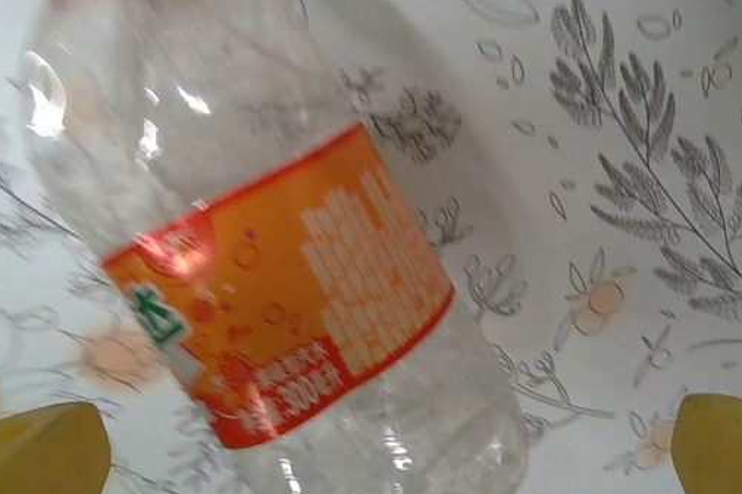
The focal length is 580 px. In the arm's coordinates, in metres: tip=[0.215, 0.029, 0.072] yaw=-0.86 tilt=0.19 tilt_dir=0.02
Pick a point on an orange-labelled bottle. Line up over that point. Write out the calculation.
Orange-labelled bottle: at (276, 296)
Going straight down, the gripper lands at: (382, 387)
Offset right in the image: about -0.018 m
Offset up in the image: about 0.019 m
Image right, in the arm's axes = (cos(yaw), sin(yaw)) = (cos(-0.86), sin(-0.86)) = (0.652, -0.758)
Image up, in the arm's axes = (-sin(yaw), cos(yaw)) = (0.758, 0.652)
Move = offset right * image right + offset up * image up = -0.018 * (0.652, -0.758) + 0.019 * (0.758, 0.652) = (0.003, 0.026) m
New position = tip + move = (0.215, 0.029) + (0.003, 0.026) = (0.218, 0.055) m
Length of the move = sqrt(0.003^2 + 0.026^2) = 0.026 m
Lined up already (within 0.02 m)? 0.026 >= 0.02, so no
